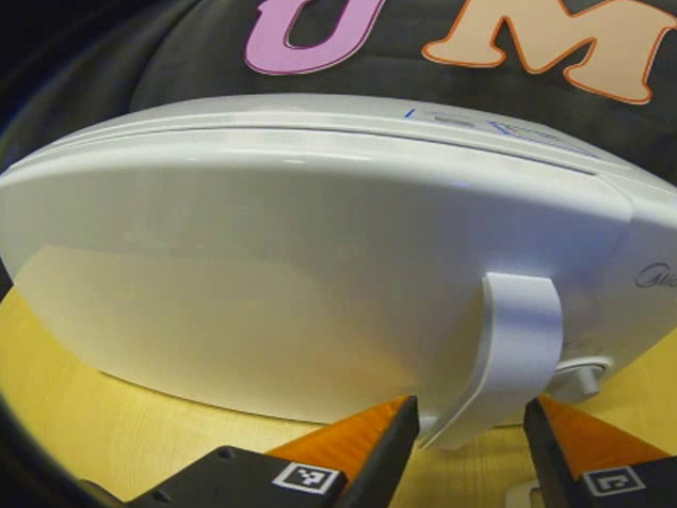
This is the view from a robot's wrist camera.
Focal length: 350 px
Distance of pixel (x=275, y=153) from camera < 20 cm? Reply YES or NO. YES
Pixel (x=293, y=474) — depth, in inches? 2.8 in
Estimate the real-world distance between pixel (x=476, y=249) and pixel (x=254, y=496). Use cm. 10.0 cm
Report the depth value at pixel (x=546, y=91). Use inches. 15.6 in
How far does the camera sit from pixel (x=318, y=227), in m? 0.102 m
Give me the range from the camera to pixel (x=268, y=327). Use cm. 14.0 cm
